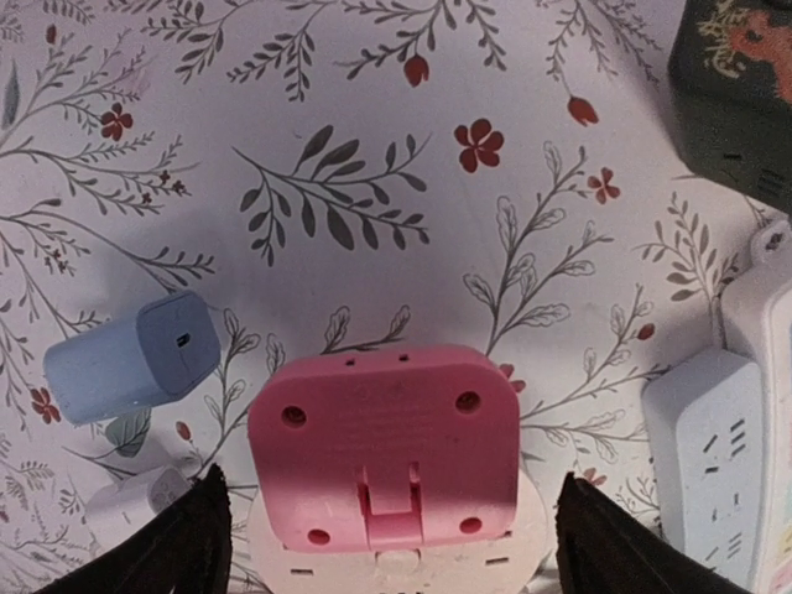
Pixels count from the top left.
**Were the light blue charger dragged directly toward the gripper, would it drift right or left in this view?**
right

**Suppose the picture is shown in a mirror. Does the light blue charger then appear on the left?**
no

**In a NumPy image array indexed as img[row, col] with row 0 at the top, is the row index of the light blue charger smaller than that of the pink plug?**
yes

**In pixel coordinates where y counts downward from the top row, which of the light blue charger or the pink plug has the smaller y value?**
the light blue charger

**If the box drawn around the socket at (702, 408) is expanded until it covers the pink plug too, which vertical edge of the box stays where it was, the left or right one?**
right

**In the camera view, is neither 'the gripper is left of the socket' nor 'the socket is right of the gripper' false?**
yes

